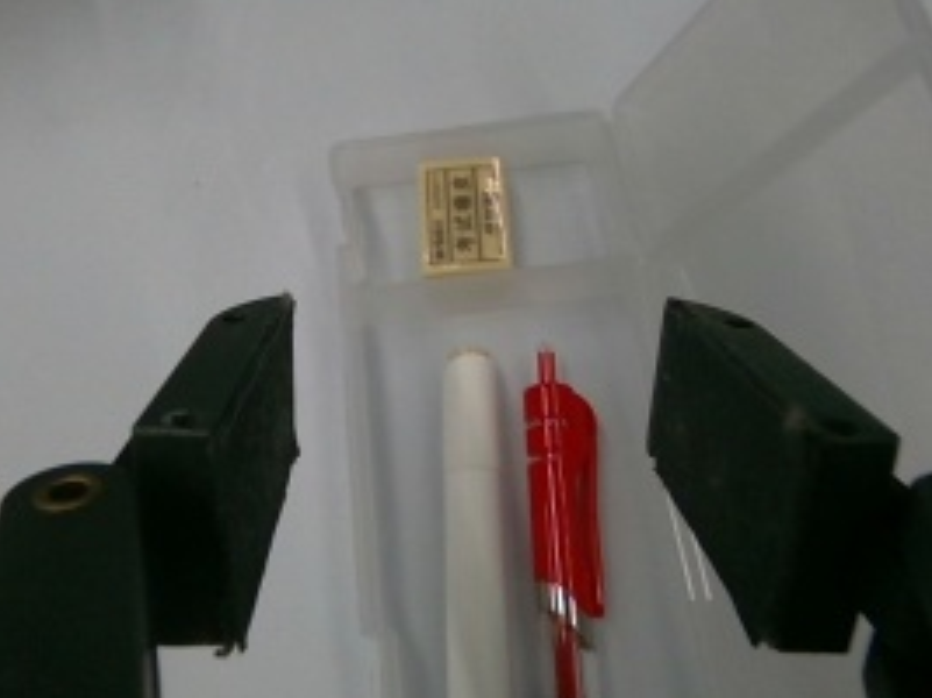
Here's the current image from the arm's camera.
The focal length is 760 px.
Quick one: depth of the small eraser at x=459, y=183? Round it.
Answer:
8 in.
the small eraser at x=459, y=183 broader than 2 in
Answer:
Nope.
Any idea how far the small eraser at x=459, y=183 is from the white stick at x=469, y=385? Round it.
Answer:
2 in.
